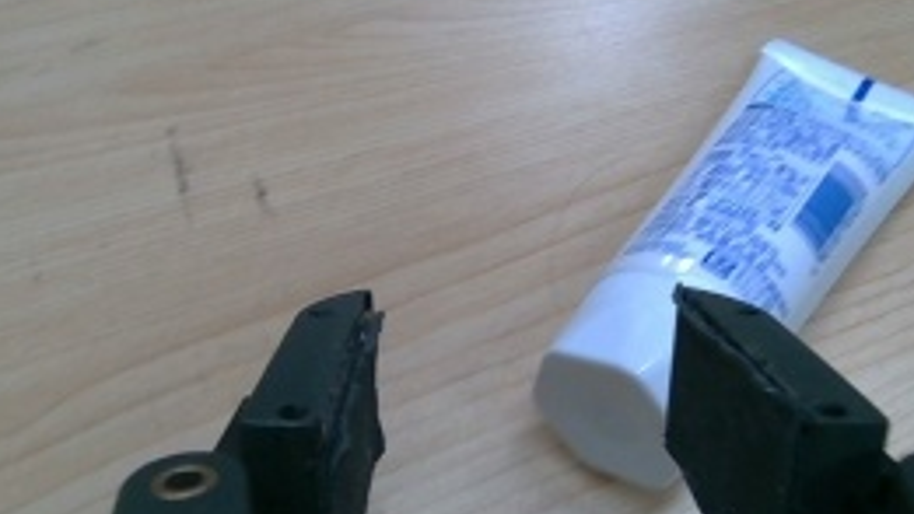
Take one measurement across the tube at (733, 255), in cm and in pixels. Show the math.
Real span ~ 4.1 cm
Edge pixels: (662, 197), (808, 317)
Span in the image = sqrt((808 - 662)**2 + (317 - 197)**2) = 189 px
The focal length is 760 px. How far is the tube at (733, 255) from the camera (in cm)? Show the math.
Depth = focal length * real span / span in the image = 760 * 4.1 / 189 = 16.5 cm
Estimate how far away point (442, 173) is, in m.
0.222
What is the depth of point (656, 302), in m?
0.148
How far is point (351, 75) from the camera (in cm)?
24.8
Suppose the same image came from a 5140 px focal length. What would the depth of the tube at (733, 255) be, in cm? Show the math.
Depth = focal length * real span / span in the image = 5140 * 4.1 / 189 = 111.5 cm
